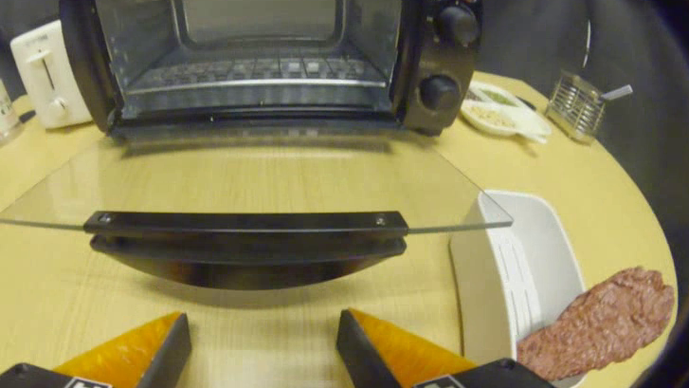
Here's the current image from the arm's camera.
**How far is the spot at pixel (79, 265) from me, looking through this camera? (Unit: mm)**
134

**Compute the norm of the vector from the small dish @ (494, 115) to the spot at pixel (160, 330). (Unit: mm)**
422

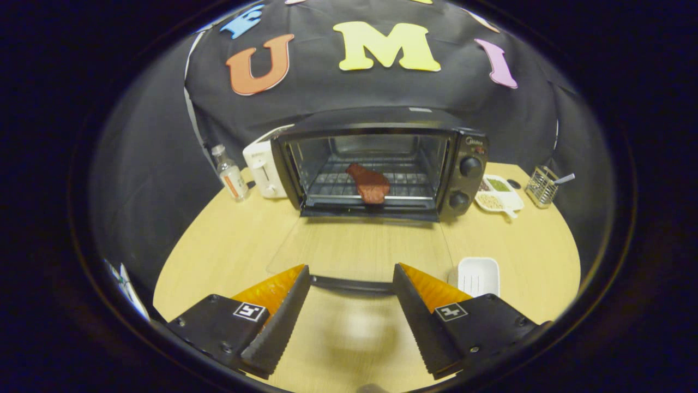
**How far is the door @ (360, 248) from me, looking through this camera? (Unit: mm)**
287

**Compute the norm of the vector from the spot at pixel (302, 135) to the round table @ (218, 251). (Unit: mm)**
337

